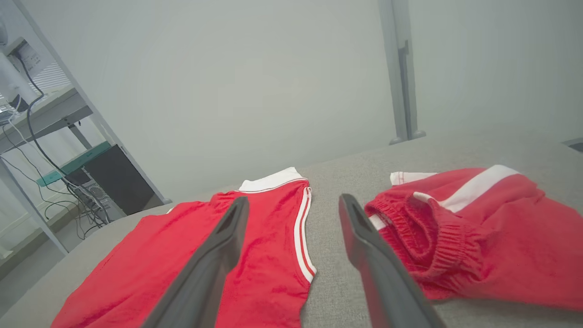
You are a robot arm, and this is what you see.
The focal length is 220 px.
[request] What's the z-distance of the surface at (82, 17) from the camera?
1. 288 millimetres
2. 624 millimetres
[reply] 2
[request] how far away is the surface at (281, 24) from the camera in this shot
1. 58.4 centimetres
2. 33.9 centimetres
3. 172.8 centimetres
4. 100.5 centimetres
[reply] 1
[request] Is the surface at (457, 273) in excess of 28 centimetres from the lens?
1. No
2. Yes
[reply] 1
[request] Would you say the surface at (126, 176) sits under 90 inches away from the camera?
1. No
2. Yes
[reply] 2
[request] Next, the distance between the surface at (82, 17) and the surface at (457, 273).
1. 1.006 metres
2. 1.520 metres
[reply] 1
